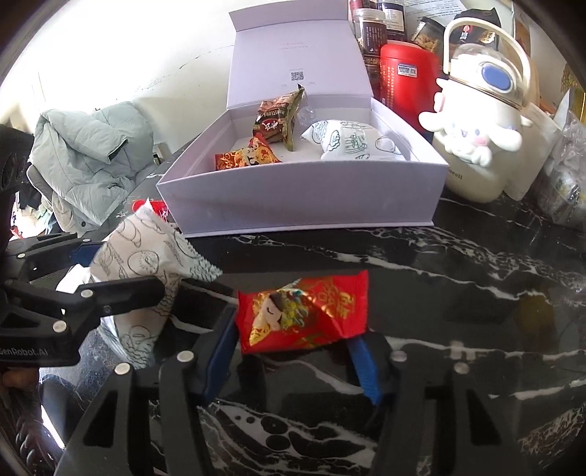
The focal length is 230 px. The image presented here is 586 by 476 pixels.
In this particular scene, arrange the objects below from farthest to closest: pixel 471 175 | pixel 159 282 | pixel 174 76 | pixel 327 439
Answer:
pixel 174 76 → pixel 471 175 → pixel 159 282 → pixel 327 439

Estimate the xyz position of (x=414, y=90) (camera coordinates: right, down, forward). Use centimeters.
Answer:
(18.5, -24.5, 23.4)

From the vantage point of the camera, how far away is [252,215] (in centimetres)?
16.9

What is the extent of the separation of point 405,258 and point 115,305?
0.603ft

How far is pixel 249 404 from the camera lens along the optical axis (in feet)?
0.331

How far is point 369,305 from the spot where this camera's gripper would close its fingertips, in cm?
4.8

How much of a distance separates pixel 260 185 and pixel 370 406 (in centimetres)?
15.2

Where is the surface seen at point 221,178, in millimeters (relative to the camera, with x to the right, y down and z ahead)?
(-48, -51, 144)

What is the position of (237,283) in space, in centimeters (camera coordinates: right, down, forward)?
(-3.8, 2.1, 15.4)

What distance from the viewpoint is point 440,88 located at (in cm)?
23.0

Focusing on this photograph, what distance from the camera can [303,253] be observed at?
0.163 metres

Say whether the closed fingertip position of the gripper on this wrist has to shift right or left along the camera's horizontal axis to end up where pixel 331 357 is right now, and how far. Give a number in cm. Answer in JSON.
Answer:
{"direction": "right", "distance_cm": 2.1}

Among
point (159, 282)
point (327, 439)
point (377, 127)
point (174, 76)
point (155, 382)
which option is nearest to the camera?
point (155, 382)

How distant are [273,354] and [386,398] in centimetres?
7.3

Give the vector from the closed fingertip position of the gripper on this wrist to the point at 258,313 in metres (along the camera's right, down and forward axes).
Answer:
(-0.017, -0.007, -0.020)

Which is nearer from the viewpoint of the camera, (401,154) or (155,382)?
(155,382)

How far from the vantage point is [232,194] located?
154 millimetres

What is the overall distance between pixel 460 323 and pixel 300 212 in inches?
5.48

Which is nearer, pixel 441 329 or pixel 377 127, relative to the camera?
pixel 441 329

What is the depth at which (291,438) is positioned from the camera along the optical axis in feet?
0.285

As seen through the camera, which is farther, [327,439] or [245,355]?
[245,355]

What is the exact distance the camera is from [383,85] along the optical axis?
267 millimetres

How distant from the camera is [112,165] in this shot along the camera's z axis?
55.2cm

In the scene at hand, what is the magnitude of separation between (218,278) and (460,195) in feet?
0.789

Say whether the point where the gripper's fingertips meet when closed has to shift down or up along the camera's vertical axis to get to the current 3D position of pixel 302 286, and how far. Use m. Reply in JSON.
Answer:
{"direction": "up", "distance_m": 0.020}

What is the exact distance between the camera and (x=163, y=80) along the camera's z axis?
507 millimetres

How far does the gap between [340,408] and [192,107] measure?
83.9 centimetres
